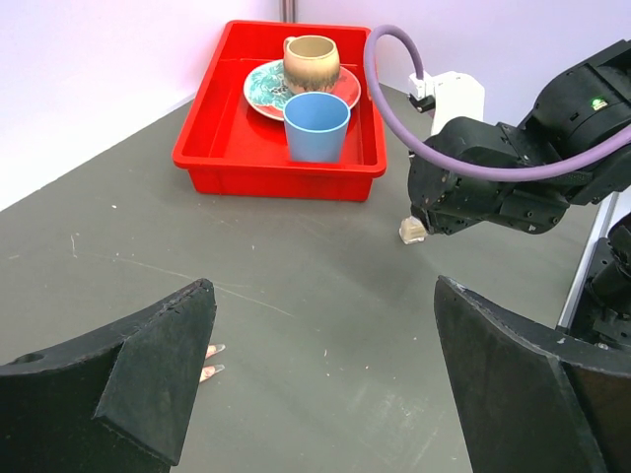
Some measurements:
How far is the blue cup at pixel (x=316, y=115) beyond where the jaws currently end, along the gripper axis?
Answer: Approx. 0.398 meters.
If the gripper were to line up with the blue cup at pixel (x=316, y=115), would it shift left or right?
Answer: Left.
